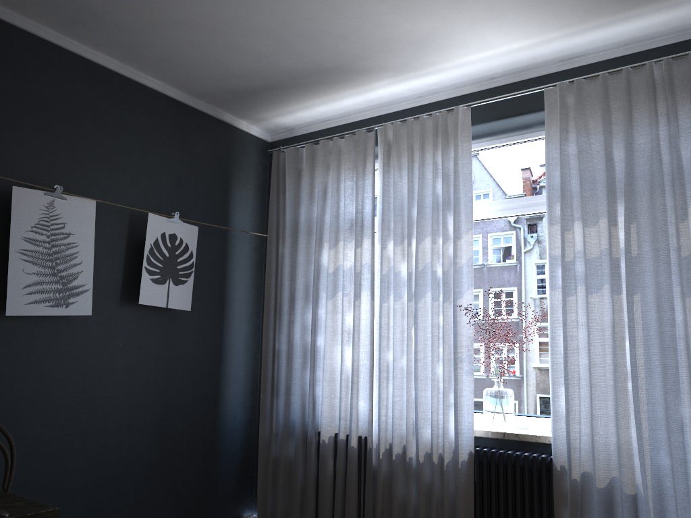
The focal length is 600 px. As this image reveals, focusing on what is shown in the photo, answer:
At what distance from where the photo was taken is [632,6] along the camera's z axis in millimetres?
2986

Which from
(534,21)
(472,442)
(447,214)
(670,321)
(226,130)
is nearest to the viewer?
(670,321)

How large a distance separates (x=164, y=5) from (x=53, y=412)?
87.8 inches

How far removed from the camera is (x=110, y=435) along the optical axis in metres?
3.50

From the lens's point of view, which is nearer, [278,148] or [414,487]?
[414,487]

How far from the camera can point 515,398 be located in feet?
12.0

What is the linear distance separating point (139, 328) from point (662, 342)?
2.92 m

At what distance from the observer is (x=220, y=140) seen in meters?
4.40

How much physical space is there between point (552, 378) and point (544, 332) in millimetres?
493

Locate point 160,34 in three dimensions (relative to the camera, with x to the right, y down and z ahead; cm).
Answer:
(-104, -131, 335)

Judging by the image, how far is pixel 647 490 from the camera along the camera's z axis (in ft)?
9.17

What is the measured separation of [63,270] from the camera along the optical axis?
3.23 metres

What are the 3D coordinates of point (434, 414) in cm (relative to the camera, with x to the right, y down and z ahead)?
(52, 85, 347)

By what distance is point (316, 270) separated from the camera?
4.15m

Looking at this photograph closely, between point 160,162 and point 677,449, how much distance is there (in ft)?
11.0

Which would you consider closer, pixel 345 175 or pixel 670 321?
pixel 670 321

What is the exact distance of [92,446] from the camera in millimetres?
3401

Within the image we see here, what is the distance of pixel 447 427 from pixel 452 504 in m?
0.43

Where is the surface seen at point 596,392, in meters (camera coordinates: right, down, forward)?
(1.26, 0.62, 3.00)

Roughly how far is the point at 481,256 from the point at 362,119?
1332 mm

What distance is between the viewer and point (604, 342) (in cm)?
304

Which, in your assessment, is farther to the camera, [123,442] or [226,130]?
[226,130]

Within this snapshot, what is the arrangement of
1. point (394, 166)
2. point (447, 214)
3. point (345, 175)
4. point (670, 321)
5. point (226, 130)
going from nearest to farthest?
point (670, 321)
point (447, 214)
point (394, 166)
point (345, 175)
point (226, 130)
